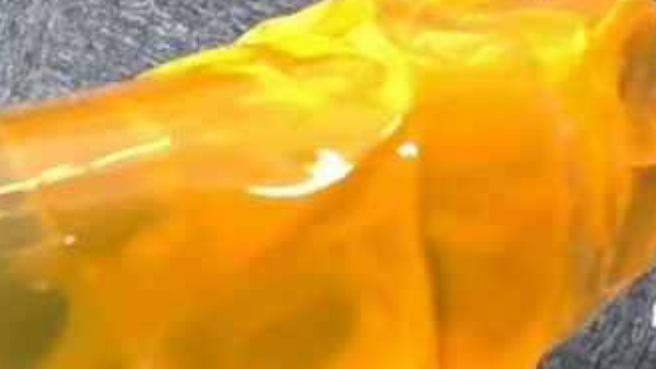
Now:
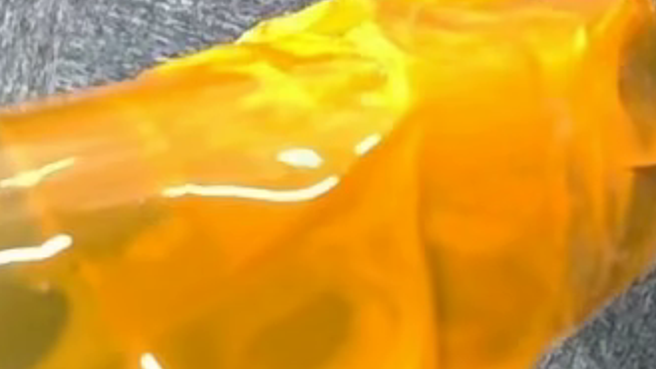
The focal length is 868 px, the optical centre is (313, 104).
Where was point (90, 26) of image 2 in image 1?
[81, 40]
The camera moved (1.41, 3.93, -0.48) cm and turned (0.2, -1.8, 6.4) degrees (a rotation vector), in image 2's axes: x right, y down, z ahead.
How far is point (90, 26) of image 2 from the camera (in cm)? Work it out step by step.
Same point in image 1: (81, 40)
Lens distortion: small
Without the rotation = (81, 40) rotated by (-0.2, 1.8, -6.4) degrees = (105, 68)
Shift in y = 68 - 26 = 42 px
Pixels from centre = 68 - 104 = -36 px
Depth = (focal length * move down - pixels from centre * move ahead) / shift = (868 * 3.93 - (-36) * (-0.48)) / 42 = (3411.24 - 17.28) / 42 = 3393.96 / 42 = 80.8 cm
